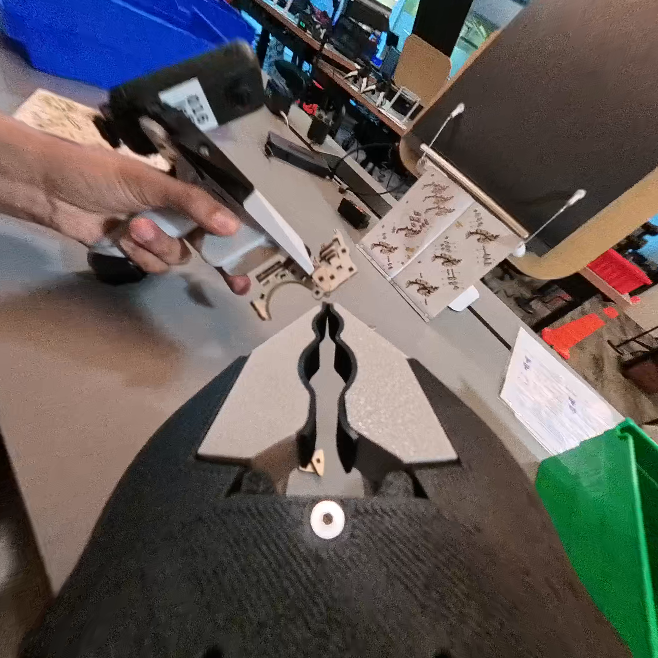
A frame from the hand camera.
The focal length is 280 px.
Which of the spot at pixel (48, 268) or the spot at pixel (579, 314) is the shorter distance from the camera?
A. the spot at pixel (48, 268)
B. the spot at pixel (579, 314)
A. the spot at pixel (48, 268)
Camera distance of the spot at pixel (621, 279)?
A. 1.30 m
B. 0.64 m
A. 1.30 m
between the spot at pixel (647, 268) and the spot at pixel (579, 337) which is further from camera
A. the spot at pixel (579, 337)
B. the spot at pixel (647, 268)
B. the spot at pixel (647, 268)
depth check: the spot at pixel (12, 104) vs the spot at pixel (362, 111), which is farther
A. the spot at pixel (362, 111)
B. the spot at pixel (12, 104)
A. the spot at pixel (362, 111)
If you measured straight from the spot at pixel (579, 337) to the spot at pixel (647, 268) with a ruler, what would you get?
A. 3.80 m
B. 2.53 m
A. 3.80 m
